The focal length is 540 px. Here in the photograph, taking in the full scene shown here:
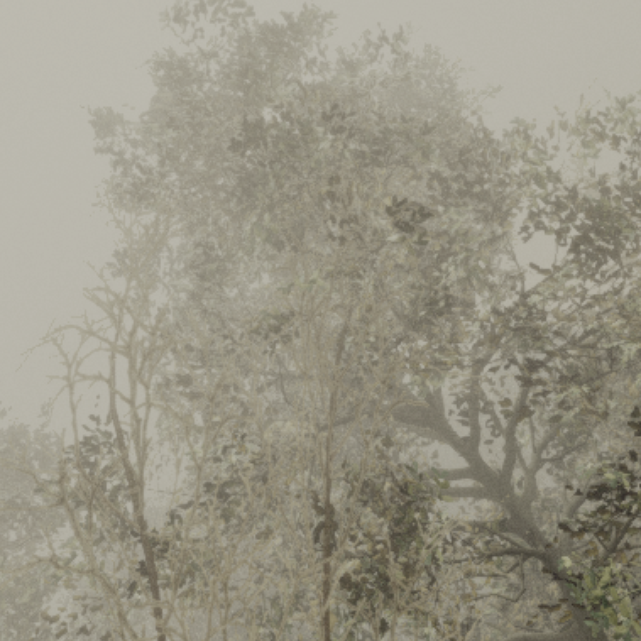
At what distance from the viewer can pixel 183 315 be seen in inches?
469

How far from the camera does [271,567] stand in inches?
417

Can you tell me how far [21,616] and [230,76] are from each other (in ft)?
36.3

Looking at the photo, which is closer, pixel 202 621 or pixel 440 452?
pixel 202 621

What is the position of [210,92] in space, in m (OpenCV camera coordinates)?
(-2.20, -4.60, 10.24)

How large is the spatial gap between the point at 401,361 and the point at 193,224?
205 inches

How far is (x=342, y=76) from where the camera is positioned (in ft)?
29.8

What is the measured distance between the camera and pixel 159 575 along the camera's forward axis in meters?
7.22

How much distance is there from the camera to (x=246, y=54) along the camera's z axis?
835cm

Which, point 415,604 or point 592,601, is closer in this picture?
point 415,604

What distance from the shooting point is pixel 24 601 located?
11.2 meters

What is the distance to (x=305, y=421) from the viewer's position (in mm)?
12769

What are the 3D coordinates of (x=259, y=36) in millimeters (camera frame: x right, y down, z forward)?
(-1039, -4850, 8558)

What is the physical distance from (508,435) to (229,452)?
5.57 meters

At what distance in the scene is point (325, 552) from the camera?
6001 millimetres

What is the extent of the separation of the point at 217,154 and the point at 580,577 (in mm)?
7795

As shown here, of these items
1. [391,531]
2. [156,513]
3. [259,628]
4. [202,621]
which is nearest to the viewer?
[391,531]

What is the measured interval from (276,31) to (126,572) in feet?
71.0

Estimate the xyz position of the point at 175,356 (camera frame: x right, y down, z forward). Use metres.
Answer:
(-3.42, 0.71, 13.03)

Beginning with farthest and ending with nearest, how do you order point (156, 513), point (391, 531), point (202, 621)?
point (156, 513)
point (202, 621)
point (391, 531)

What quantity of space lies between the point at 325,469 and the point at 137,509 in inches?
80.9

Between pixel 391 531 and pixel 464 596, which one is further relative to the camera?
pixel 391 531

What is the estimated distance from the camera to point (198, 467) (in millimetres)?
6169
